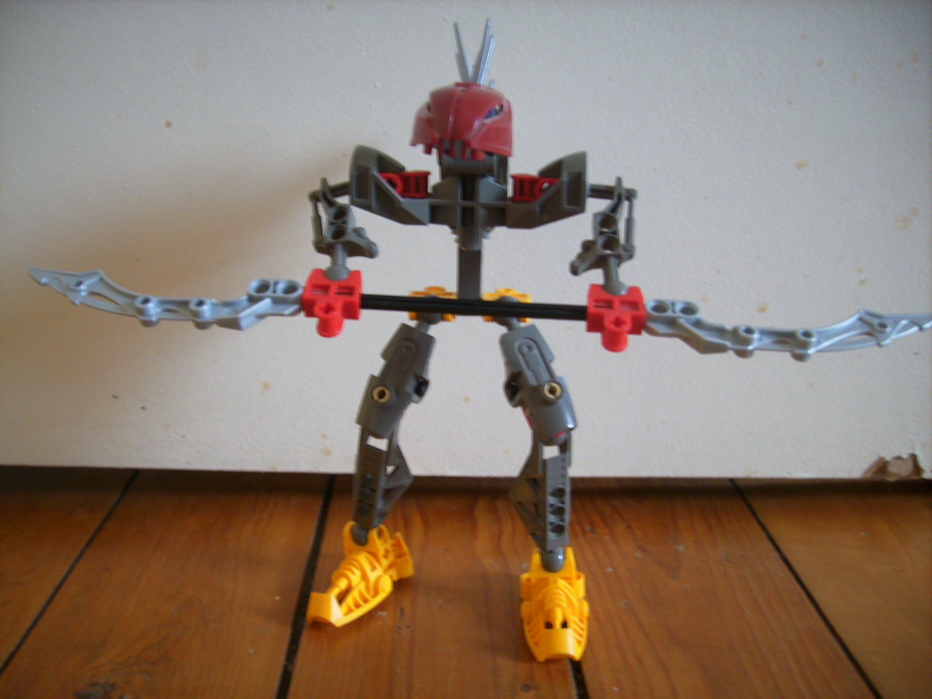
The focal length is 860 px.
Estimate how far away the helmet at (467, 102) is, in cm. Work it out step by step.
Edges: (457, 24), (457, 157)
Real span: about 4.1 cm
Span in pixels = 157 - 24 = 133 px
Depth = focal length * real span / span in pixels = 860 * 4.1 / 133 = 26.5 cm
